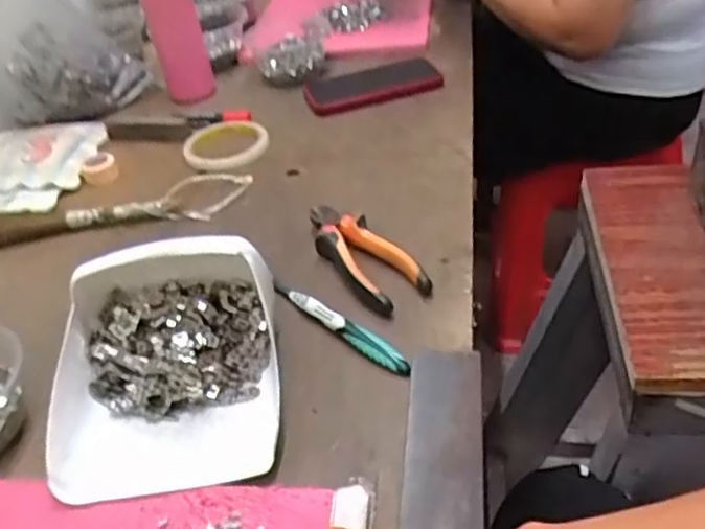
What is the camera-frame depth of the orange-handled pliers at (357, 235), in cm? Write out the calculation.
Opposite edges: (310, 209), (430, 296)
Actual size parallel to the image plane ≈ 12.8 cm
Size in pixels = √((430 − 310)² + (296 − 209)²) = 148 px
Focal length ≈ 710 px
Depth = focal length × actual size / size in pixels = 710 × 12.8 / 148 = 61.4 cm
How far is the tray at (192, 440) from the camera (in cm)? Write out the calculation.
Opposite edges: (163, 239), (161, 493)
Actual size parallel to the image plane ≈ 17.8 cm
Size in pixels = √((163 − 161)² + (493 − 239)²) = 254 px
Depth = focal length × actual size / size in pixels = 710 × 17.8 / 254 = 49.8 cm
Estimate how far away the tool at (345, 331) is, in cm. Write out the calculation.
Opposite edges: (274, 281), (410, 372)
Actual size parallel to the image plane ≈ 12.8 cm
Size in pixels = √((410 − 274)² + (372 − 281)²) = 164 px
Depth = focal length × actual size / size in pixels = 710 × 12.8 / 164 = 55.4 cm
